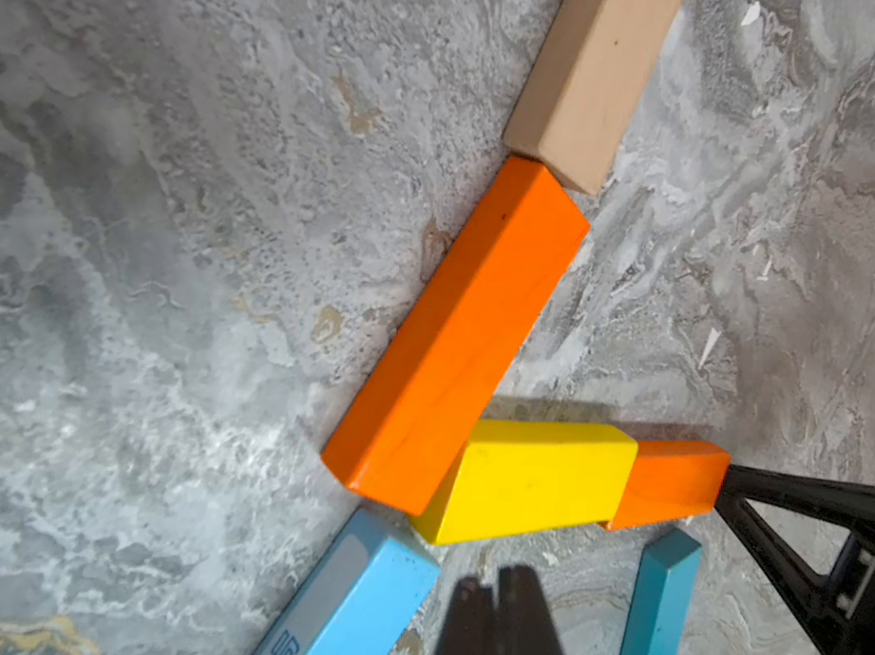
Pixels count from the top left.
<question>Measure longest side of the orange body block located at (401, 437).</question>
<answer>approximately 88 millimeters</answer>
<question>Checking: how far is the yellow body block located at (541, 476) from my camera right now?</question>
<answer>approximately 198 millimeters</answer>
<question>The orange body block located at (401, 437) less wide than 20 millimeters? Write 1 for yes and 0 for no.</question>
<answer>0</answer>
